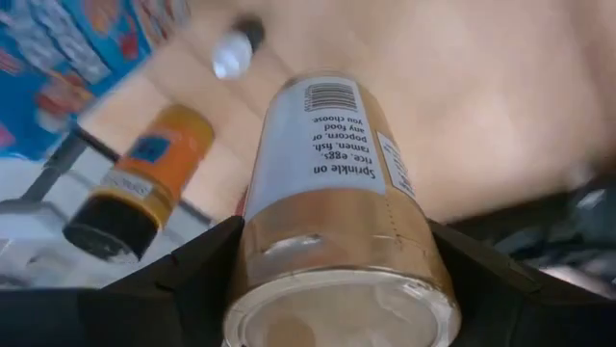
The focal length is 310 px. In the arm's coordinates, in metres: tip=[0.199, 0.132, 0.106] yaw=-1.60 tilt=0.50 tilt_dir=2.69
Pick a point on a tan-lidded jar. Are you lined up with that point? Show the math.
Tan-lidded jar: pixel (343, 282)
Where the gripper would land: (367, 69)
Offset right in the picture: about 0.005 m (measured in the arm's xy plane; from this camera angle, the point appears left of the landing spot)
Offset up in the picture: about 0.031 m (measured in the arm's xy plane; from this camera angle, the point appears below the landing spot)
Picture right, in the arm's axes = (cos(yaw), sin(yaw)) = (cos(-1.60), sin(-1.60)) = (-0.029, -1.000)
Picture up, in the arm's axes = (-sin(yaw), cos(yaw)) = (1.000, -0.029)
Move = offset right * picture right + offset up * picture up = 0.005 * (-0.029, -1.000) + 0.031 * (1.000, -0.029) = (0.031, -0.006) m
Goal = tip + move = (0.199, 0.132) + (0.031, -0.006) = (0.230, 0.126) m
Length of the move = sqrt(0.031^2 + (-0.006)^2) = 0.032 m
Lined up (within 0.02 m)? 0.032 >= 0.02, so no
